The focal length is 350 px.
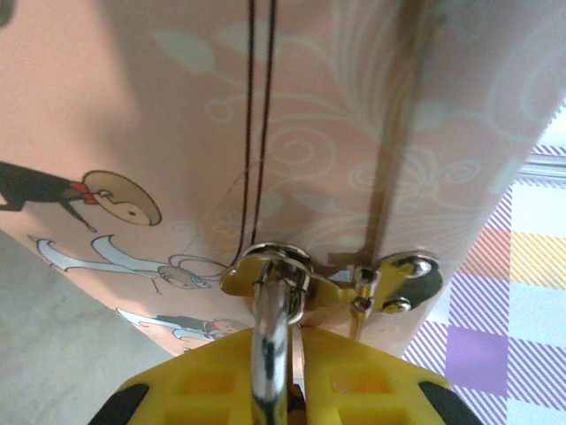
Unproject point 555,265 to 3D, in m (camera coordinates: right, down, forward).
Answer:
(0.458, 0.085, 0.566)

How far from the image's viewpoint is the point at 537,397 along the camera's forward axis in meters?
0.512

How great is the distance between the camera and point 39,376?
0.378 feet

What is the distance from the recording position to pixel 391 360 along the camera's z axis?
2.75 inches

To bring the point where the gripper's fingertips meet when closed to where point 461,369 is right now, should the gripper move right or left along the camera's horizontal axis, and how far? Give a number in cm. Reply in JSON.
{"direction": "right", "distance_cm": 28.8}

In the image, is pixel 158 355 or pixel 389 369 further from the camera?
pixel 158 355

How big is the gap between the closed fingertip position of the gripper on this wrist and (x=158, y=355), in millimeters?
123

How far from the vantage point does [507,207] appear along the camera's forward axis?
612 millimetres

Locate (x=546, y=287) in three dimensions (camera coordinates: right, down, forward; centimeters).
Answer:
(43.6, 12.0, 55.8)

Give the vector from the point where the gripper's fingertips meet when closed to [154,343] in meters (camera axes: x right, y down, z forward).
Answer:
(-0.066, 0.033, 0.089)

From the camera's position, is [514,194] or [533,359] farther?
[514,194]

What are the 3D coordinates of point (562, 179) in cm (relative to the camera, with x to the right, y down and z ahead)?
(49.5, -6.0, 59.6)

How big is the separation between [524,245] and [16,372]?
69.3 centimetres

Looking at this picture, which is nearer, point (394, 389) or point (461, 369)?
point (394, 389)

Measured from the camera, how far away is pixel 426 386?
0.061 m

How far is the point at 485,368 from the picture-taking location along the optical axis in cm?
53.6

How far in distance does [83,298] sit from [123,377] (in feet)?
0.178

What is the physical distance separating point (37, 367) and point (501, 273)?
0.653m

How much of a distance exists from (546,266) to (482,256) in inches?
3.79

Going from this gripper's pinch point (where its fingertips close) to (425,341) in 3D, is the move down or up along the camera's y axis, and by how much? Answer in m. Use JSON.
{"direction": "down", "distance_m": 0.174}

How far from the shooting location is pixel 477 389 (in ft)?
1.736

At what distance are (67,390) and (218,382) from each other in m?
0.097

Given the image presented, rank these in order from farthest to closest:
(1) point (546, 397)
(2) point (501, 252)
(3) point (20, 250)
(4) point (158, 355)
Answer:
(2) point (501, 252) → (1) point (546, 397) → (4) point (158, 355) → (3) point (20, 250)

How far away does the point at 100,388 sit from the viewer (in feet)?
0.479

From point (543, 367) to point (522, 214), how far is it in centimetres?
24.7

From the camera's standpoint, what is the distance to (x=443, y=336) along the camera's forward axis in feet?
1.845

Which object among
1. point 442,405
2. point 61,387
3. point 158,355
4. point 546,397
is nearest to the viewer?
point 442,405
